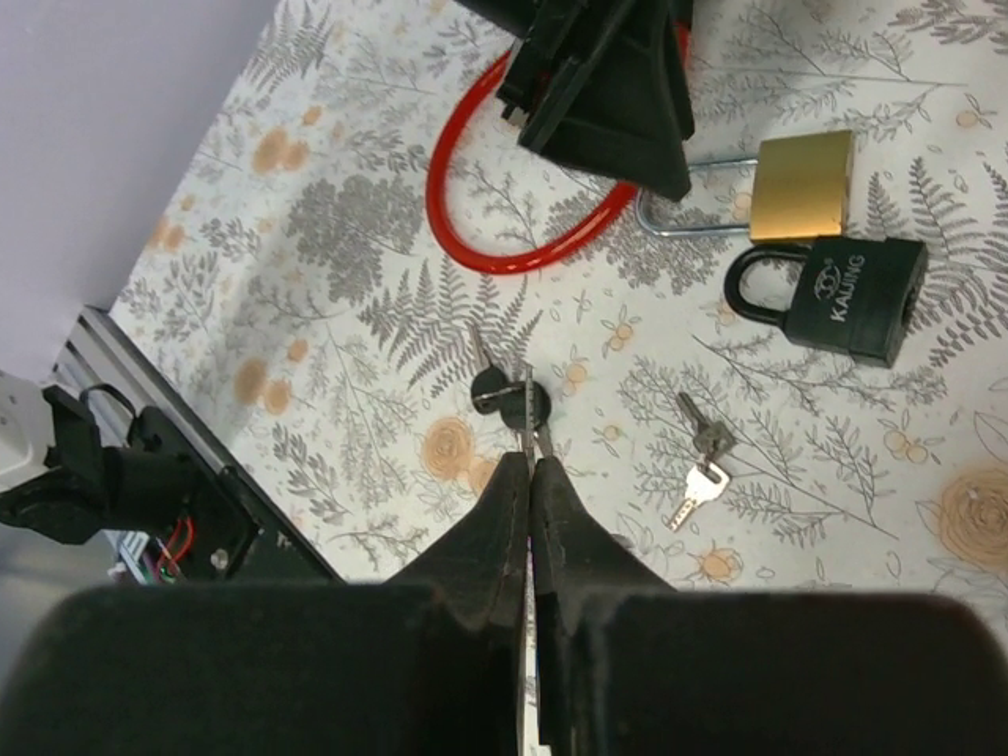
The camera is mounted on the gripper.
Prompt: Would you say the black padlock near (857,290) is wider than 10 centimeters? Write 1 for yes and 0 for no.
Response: 0

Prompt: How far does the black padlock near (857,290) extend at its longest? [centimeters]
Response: 8.8 centimeters

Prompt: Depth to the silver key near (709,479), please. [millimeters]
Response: 343 millimeters

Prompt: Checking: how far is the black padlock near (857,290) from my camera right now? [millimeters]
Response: 303 millimeters

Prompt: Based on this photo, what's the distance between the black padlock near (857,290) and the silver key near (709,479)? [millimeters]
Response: 113 millimeters

